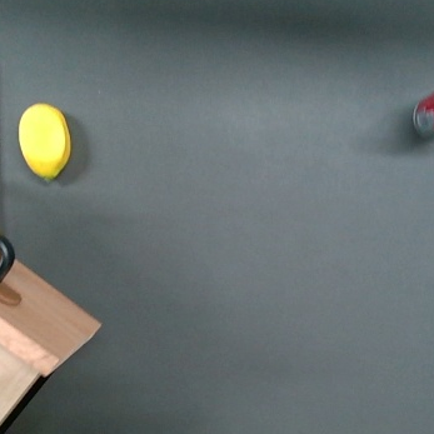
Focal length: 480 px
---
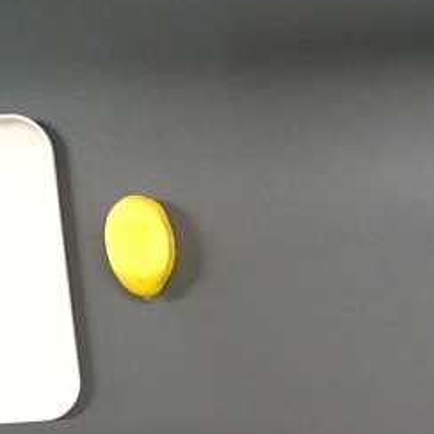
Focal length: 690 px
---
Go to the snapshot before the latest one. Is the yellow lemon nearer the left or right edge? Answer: Left.
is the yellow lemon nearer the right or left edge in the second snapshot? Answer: Left.
